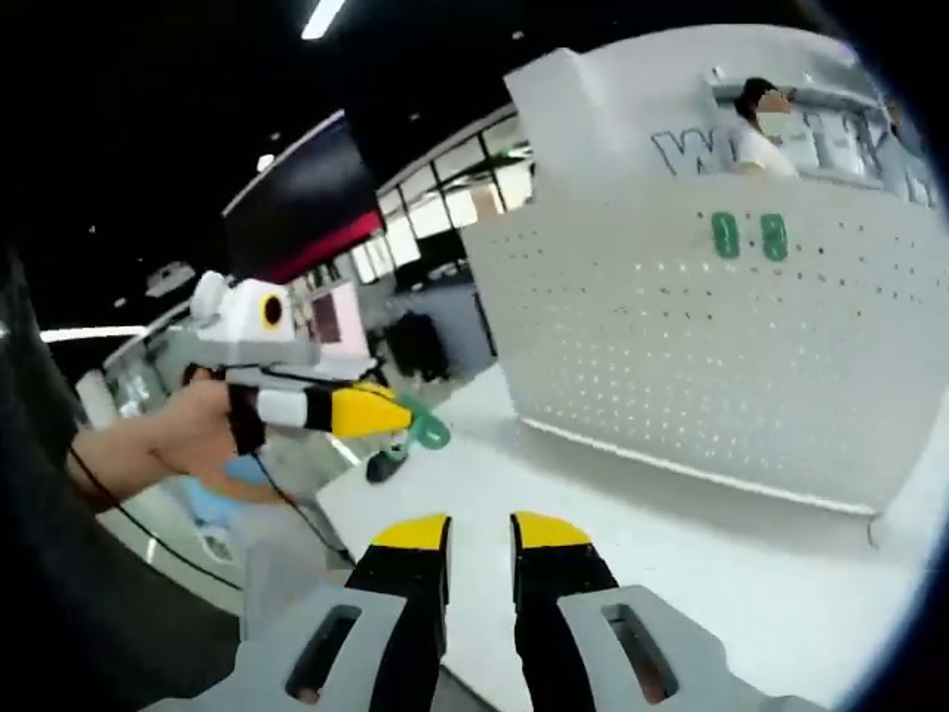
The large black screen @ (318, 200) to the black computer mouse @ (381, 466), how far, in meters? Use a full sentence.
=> The large black screen @ (318, 200) and the black computer mouse @ (381, 466) are 0.620 meters apart.
